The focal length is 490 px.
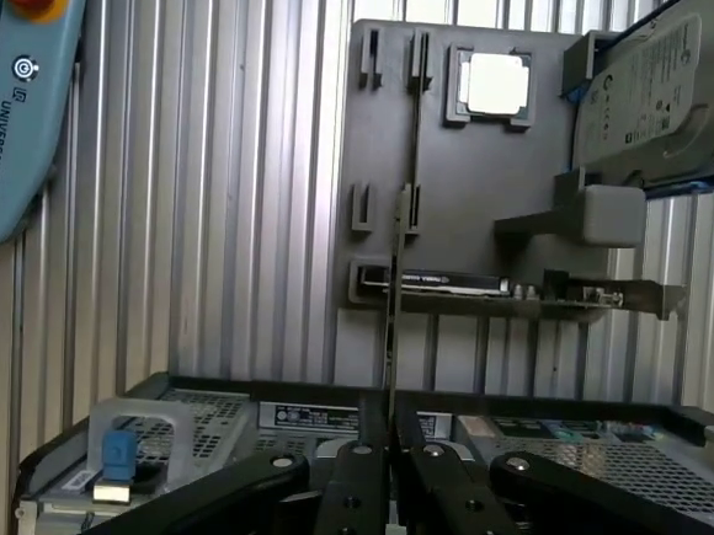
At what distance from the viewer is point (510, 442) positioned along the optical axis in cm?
31.4

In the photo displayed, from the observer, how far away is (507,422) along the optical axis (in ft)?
1.15

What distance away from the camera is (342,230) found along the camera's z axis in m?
0.37

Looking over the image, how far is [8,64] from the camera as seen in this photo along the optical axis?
31.3cm

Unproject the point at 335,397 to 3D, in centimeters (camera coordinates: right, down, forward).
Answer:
(-1.6, 9.7, 35.7)

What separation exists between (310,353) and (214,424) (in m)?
0.10

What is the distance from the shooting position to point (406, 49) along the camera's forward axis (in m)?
0.36

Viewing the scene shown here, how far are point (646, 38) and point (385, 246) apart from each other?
20.5 cm

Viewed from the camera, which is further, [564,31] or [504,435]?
[564,31]

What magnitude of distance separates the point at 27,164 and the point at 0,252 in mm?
83

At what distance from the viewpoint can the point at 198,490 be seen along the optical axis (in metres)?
0.09

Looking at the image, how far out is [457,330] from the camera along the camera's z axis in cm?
38.0

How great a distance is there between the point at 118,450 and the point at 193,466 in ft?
0.14

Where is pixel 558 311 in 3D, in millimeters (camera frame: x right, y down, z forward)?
(155, 34, 376)

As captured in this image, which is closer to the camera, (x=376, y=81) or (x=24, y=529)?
(x=24, y=529)

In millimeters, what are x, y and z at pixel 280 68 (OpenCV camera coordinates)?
(-58, -151, 366)

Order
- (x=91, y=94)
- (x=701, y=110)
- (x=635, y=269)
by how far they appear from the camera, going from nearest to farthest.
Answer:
(x=701, y=110)
(x=91, y=94)
(x=635, y=269)

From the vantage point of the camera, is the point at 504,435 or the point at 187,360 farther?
the point at 187,360

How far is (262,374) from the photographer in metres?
0.37

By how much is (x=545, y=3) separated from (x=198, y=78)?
0.27m

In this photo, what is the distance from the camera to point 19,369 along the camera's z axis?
359 millimetres

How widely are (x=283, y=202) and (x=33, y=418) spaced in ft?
0.83

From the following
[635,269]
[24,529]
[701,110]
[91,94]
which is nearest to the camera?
[24,529]
